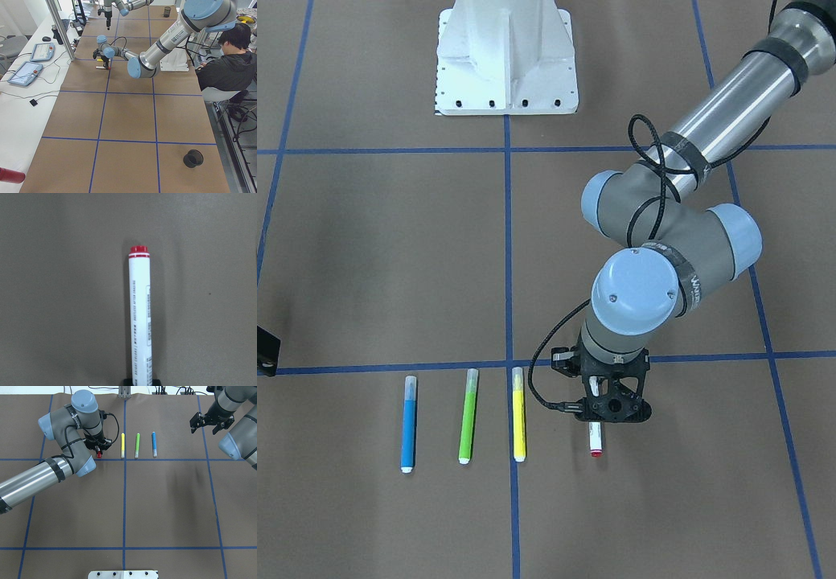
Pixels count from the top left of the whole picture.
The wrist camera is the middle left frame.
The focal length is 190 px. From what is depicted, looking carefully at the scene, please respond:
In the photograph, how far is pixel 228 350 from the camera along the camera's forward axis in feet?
0.51

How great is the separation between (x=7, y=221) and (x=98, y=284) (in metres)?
0.09

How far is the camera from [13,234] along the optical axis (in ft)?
0.49

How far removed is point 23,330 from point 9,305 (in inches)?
0.91

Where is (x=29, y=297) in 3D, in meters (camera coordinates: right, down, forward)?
(-0.081, 0.006, 0.152)

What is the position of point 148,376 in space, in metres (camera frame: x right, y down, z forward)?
(0.015, 0.064, 0.138)

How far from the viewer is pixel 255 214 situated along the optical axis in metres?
0.15

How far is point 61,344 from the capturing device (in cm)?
15.4

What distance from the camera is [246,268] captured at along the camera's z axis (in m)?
0.15

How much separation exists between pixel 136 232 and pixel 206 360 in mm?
121

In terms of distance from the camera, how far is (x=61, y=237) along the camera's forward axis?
15.1 cm

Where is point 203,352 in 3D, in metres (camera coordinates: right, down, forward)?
(0.063, 0.052, 0.156)

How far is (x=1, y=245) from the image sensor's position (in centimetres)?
15.0

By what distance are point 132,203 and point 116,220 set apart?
1.9 cm

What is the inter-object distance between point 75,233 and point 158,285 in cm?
7.9

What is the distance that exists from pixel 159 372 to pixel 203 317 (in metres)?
0.06

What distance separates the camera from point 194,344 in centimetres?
15.6

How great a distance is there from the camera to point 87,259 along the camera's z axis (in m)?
0.15
